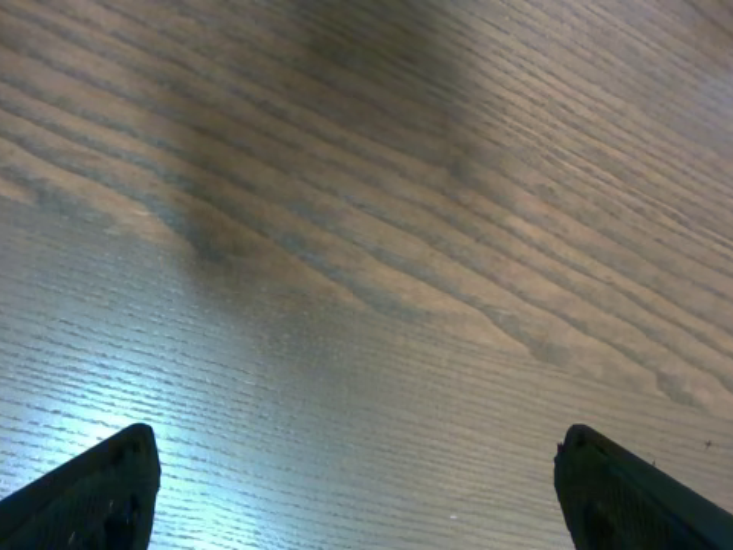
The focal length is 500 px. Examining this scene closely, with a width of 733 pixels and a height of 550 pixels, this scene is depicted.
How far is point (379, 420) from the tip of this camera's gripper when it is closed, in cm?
13.1

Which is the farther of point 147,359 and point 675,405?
point 675,405

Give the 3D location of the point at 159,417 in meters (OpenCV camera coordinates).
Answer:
(-0.083, 0.057, 0.196)

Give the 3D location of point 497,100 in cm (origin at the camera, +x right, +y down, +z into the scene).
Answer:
(6.0, -8.1, 23.1)

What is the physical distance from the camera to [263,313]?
20.5cm

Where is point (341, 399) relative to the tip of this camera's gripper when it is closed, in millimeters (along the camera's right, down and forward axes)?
(-8, 21, 122)

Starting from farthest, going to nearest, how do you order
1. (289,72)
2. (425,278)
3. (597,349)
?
(597,349) → (425,278) → (289,72)

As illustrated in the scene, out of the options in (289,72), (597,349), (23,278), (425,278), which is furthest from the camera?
(597,349)

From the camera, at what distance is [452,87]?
22.4 cm

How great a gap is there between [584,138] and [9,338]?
0.867 ft

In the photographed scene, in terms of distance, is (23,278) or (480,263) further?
(480,263)

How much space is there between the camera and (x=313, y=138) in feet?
0.680

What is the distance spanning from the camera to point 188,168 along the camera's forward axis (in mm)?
194

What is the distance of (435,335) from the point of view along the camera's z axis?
22.8cm

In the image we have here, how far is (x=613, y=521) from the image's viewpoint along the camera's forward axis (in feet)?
0.253

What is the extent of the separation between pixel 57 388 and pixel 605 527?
188mm

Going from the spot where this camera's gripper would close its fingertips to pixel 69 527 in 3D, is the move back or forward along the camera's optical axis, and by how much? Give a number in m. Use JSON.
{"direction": "back", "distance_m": 0.028}

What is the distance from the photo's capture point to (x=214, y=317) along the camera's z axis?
0.655 ft

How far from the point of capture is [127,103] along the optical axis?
186mm

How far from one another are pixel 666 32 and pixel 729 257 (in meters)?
0.126

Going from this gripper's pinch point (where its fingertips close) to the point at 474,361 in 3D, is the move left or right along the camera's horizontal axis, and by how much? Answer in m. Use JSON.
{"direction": "right", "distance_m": 0.053}

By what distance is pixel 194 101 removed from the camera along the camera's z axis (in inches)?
7.60

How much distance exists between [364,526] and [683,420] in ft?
0.608

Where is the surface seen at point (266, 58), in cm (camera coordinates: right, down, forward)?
(-4.1, -8.8, 20.0)

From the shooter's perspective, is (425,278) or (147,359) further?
(425,278)

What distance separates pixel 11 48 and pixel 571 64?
238 mm

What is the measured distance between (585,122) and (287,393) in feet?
0.630
